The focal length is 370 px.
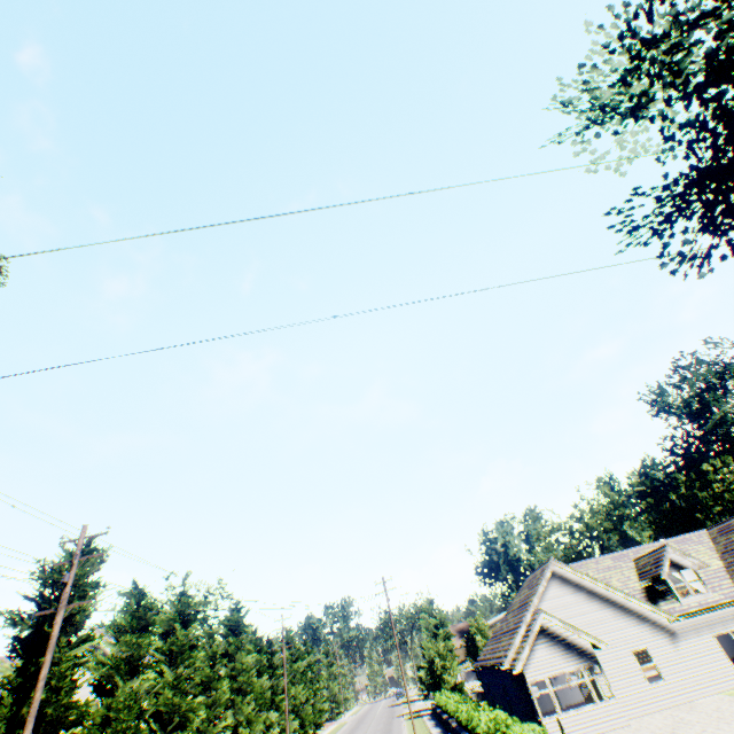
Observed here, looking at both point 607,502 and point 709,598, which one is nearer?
point 709,598

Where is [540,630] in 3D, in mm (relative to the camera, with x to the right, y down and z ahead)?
(9898, 14994, 20906)

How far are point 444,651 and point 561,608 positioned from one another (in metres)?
28.9

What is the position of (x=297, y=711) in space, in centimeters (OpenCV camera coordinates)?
(-874, 4340, 4622)

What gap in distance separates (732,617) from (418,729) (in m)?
27.1

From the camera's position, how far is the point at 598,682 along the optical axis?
20.2 meters

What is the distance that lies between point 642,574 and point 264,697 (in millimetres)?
34645

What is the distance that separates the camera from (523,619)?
71.5 ft

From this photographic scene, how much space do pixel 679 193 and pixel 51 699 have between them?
2469 centimetres

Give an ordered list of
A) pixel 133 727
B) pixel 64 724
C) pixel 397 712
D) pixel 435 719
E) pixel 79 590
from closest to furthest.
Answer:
pixel 64 724 < pixel 79 590 < pixel 133 727 < pixel 435 719 < pixel 397 712

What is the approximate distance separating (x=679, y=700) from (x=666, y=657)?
179 cm

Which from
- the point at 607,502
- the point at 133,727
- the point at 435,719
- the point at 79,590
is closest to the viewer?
the point at 79,590

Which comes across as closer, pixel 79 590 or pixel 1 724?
pixel 1 724

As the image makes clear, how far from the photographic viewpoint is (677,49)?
622cm

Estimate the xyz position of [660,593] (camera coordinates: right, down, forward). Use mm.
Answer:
(18826, 14552, 23578)

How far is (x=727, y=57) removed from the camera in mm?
5543

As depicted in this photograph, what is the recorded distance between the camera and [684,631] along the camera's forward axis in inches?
841

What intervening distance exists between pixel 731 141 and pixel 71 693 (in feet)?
81.9

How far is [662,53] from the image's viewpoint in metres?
6.23

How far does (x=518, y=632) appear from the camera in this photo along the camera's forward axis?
21438 millimetres

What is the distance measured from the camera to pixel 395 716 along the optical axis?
1962 inches

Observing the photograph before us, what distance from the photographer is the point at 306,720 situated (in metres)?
44.8
